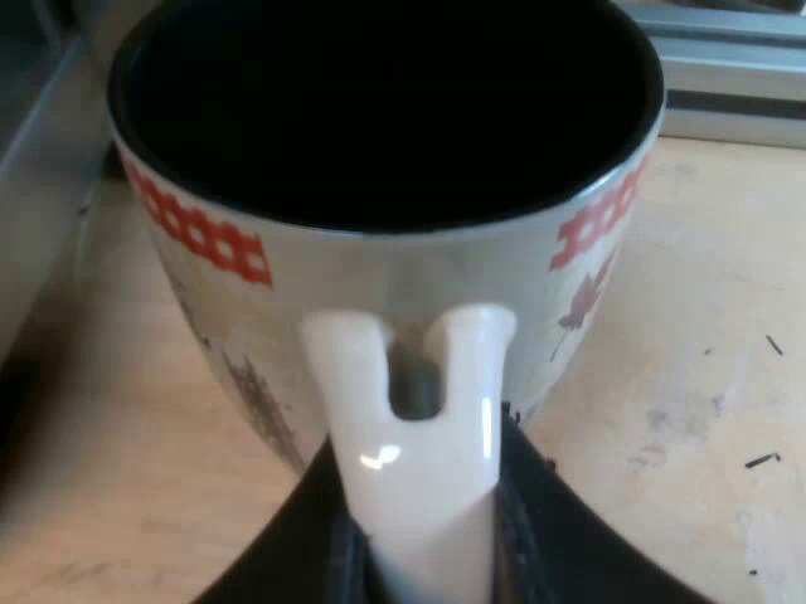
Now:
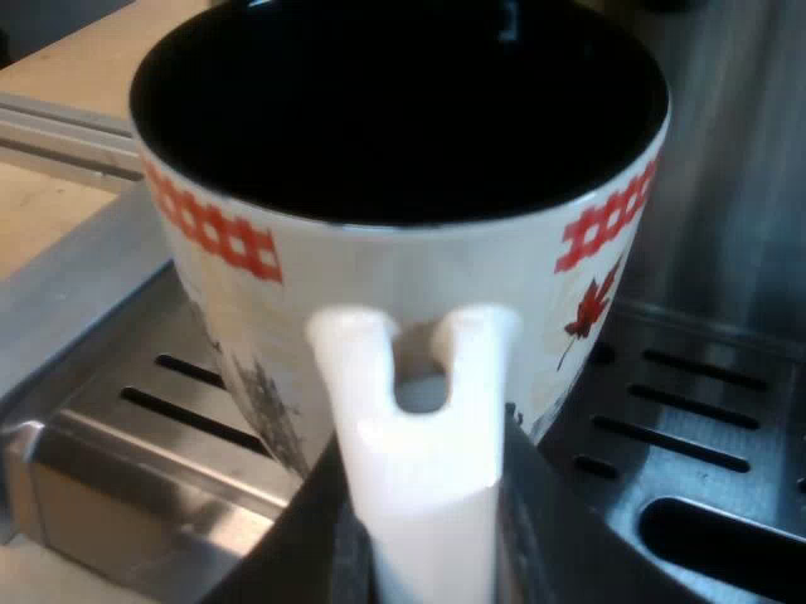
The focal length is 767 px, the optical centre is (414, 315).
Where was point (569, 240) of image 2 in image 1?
moved
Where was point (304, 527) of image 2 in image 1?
on the gripper
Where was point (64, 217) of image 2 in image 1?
out of view
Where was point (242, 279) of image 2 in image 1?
moved
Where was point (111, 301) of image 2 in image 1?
out of view
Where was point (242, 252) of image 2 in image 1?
moved
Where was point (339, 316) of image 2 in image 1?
moved
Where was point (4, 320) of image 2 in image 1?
out of view
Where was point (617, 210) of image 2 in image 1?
on the gripper
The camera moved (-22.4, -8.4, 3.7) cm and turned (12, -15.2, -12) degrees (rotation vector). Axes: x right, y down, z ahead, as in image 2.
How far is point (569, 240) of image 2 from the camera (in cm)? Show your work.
In image 1: it moved, so can't triangulate
Depth by eye ≈ 10.4 cm
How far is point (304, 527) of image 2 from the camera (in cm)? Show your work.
In image 1: it moves with the camera, so can't triangulate
Depth by eye ≈ 8.0 cm
